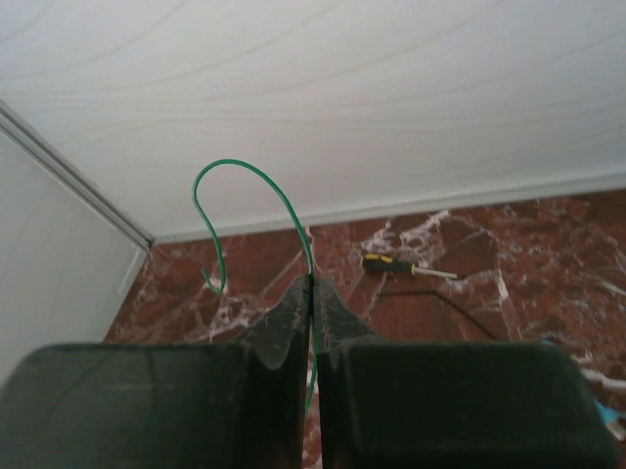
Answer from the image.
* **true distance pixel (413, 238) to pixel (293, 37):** 13 inches.
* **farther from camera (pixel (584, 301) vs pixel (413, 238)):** Pixel (413, 238).
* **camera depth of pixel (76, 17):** 19 inches.
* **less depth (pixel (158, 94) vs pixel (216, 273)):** Pixel (158, 94).
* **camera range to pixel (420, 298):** 22 inches.
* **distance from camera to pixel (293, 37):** 18 inches.
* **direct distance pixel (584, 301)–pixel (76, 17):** 29 inches.
